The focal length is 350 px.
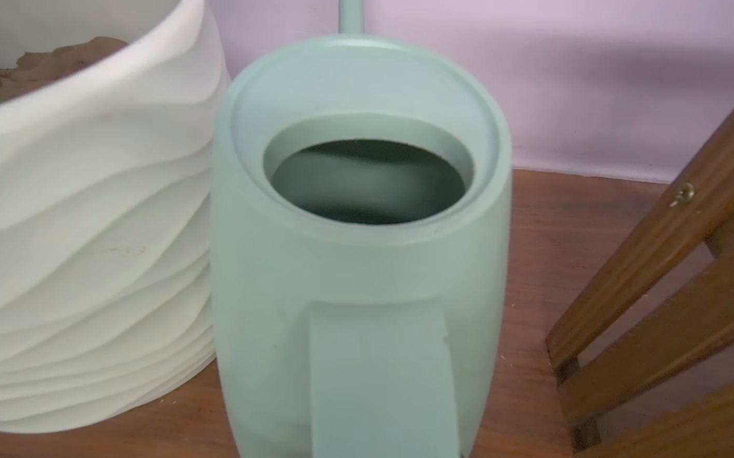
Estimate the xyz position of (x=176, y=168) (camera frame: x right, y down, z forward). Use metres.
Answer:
(-0.070, -0.021, 0.136)

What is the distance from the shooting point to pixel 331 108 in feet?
0.347

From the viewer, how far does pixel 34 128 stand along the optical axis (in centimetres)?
9.4

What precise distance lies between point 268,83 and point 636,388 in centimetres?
20.4

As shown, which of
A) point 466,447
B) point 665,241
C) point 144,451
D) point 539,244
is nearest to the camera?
point 466,447

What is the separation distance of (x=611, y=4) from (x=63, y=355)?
39.4 cm

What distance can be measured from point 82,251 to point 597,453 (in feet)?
0.828

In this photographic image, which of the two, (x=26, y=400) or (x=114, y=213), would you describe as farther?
(x=26, y=400)

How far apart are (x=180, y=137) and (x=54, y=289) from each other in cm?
6.2

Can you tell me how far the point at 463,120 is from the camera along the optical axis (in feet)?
0.334

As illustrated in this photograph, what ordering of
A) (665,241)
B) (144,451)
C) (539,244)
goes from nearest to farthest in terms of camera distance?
(665,241)
(144,451)
(539,244)

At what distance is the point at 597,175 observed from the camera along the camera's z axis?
387 mm

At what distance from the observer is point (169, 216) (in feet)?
0.464

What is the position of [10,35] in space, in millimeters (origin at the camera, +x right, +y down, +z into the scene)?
(-196, -100, 210)

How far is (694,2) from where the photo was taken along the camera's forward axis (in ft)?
0.852

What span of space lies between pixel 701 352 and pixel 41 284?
23.9 cm

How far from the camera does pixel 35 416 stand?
0.540 feet

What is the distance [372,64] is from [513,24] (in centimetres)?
24.8

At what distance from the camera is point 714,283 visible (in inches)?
4.92

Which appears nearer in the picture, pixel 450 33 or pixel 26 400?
pixel 26 400

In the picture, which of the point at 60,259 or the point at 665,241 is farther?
the point at 665,241

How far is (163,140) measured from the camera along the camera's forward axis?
12.7cm

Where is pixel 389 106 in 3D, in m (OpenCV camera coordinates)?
(0.007, -0.034, 0.107)
